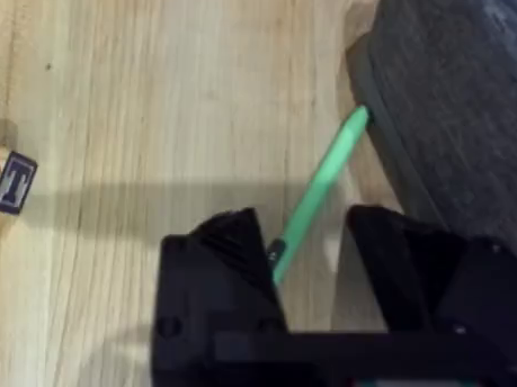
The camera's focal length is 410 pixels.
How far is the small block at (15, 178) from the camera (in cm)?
19.8
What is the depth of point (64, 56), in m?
0.228
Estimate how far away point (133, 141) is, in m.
0.218
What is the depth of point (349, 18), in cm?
22.7
